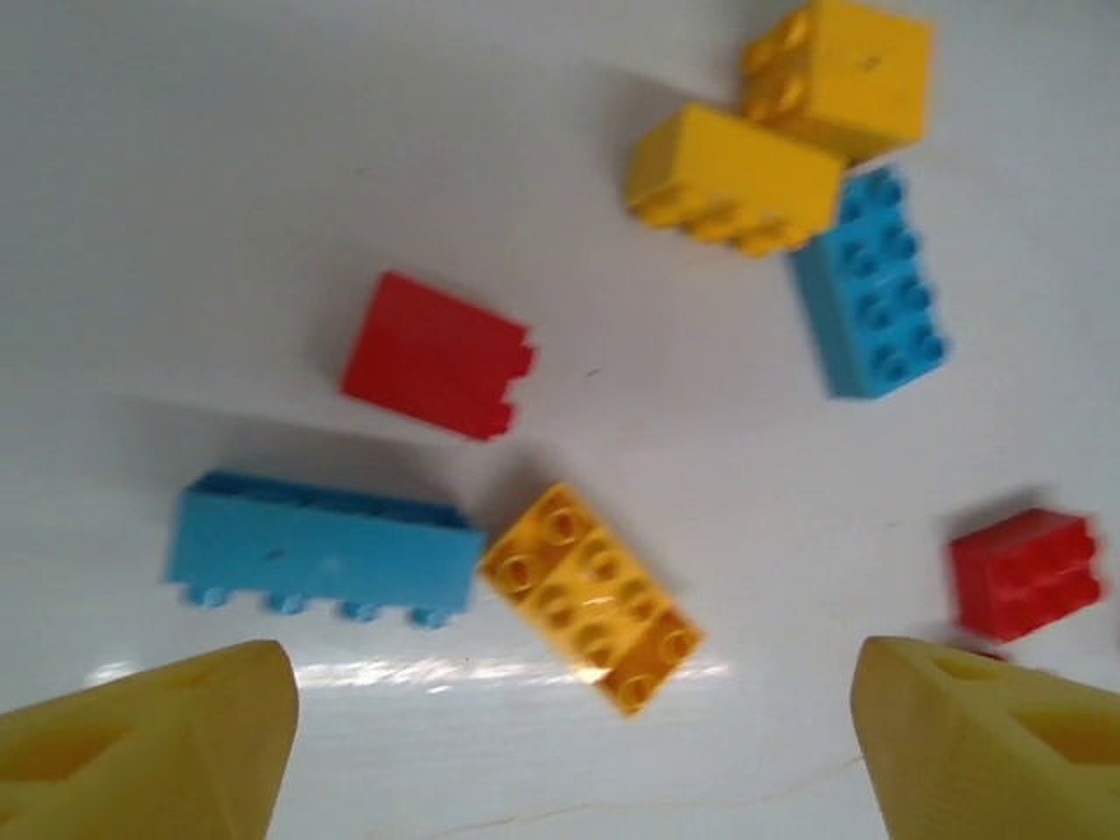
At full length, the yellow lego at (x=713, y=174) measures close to 56 mm.
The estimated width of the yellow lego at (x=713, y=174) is 31 mm.
